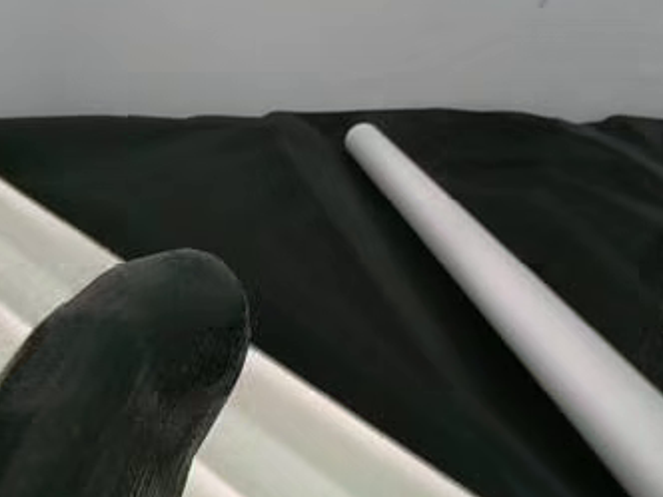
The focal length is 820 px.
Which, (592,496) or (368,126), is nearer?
(592,496)

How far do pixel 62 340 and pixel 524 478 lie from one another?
266 mm

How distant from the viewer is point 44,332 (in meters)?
0.077

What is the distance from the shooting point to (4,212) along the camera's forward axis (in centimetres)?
43.9

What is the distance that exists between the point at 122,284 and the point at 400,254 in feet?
1.247

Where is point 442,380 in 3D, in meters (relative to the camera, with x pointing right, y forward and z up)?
(0.050, 0.365, -0.059)

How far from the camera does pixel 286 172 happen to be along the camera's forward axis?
537 mm

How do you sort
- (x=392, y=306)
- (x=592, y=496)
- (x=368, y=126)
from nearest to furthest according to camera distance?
(x=592, y=496) → (x=392, y=306) → (x=368, y=126)

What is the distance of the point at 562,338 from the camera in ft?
1.129

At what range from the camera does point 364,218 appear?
1.614 ft

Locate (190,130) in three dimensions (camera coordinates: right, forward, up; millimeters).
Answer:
(-94, 564, 80)

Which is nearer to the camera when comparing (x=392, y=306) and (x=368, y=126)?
(x=392, y=306)

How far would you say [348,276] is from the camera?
17.30 inches

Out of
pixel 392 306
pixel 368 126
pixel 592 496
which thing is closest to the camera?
pixel 592 496

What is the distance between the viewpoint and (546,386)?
1.134 ft

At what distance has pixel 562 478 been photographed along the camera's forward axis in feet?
1.017

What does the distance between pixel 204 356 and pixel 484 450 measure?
10.11 inches

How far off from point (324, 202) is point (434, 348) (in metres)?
0.151

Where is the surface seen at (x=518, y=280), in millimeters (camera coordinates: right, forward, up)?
(90, 384, -15)

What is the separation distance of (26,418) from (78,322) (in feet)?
0.046

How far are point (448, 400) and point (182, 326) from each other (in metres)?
0.282

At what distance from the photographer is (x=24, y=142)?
0.513 metres
